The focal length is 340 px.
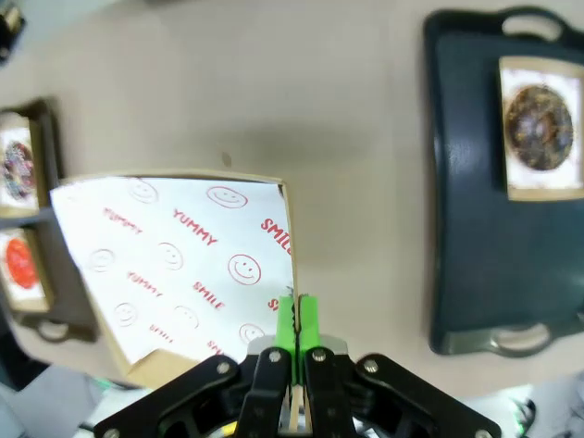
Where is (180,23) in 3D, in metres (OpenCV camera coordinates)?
(-0.132, -0.233, 0.337)

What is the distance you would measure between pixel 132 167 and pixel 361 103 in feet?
0.94

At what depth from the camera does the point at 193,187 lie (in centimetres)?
13.5

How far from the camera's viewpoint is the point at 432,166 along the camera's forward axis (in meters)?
0.34

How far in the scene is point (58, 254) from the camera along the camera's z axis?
44.5cm

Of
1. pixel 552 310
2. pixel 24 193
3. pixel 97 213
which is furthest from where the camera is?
pixel 24 193

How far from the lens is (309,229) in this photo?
0.38m

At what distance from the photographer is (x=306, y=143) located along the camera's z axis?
35.3 cm

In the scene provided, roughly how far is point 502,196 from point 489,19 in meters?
0.20

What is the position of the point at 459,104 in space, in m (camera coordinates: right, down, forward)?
(0.177, -0.122, 0.311)

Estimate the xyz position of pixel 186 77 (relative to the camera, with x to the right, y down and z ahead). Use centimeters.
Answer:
(-12.2, -16.5, 35.3)

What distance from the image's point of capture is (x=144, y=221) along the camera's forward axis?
14.6cm

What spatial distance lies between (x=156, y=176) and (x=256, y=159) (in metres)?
0.23

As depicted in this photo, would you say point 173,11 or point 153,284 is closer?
point 153,284

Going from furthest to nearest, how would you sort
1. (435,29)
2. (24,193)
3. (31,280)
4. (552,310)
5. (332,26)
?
1. (31,280)
2. (24,193)
3. (552,310)
4. (332,26)
5. (435,29)

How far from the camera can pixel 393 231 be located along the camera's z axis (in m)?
0.36

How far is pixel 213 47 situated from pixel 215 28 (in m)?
0.02

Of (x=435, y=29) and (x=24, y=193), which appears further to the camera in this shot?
(x=24, y=193)

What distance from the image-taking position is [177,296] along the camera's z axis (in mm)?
158

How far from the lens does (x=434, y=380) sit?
1.325 ft

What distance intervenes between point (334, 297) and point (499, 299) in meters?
0.21

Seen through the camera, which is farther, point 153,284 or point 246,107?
point 246,107
